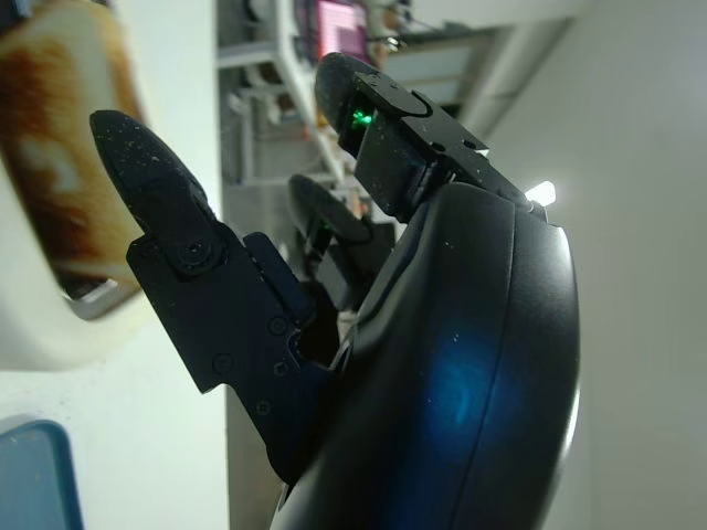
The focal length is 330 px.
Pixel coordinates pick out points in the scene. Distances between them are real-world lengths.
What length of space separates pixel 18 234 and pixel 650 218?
3273mm

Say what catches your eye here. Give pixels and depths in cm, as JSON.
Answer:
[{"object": "toast", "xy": [50, 134], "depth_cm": 12.1}]

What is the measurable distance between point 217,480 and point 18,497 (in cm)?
33.7

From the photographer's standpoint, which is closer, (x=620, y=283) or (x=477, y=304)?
(x=477, y=304)

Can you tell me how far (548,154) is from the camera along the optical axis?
11.542 ft

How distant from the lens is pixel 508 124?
14.088ft

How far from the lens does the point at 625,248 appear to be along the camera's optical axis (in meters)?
2.592

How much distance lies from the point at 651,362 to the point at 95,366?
10.787ft

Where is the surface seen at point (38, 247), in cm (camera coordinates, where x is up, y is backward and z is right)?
(0.4, -11.6, -10.8)

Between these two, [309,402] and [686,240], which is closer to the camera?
[309,402]

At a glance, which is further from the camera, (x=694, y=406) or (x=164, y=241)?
(x=694, y=406)

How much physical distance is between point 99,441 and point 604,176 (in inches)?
141.55

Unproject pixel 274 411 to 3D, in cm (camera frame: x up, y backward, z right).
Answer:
(-3.1, -6.7, -1.4)

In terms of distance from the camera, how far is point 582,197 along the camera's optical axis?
304.3cm

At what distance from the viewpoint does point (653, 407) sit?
232.6cm

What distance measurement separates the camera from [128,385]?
34.9 cm

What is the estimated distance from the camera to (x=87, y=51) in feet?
0.368

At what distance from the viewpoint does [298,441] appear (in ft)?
0.217
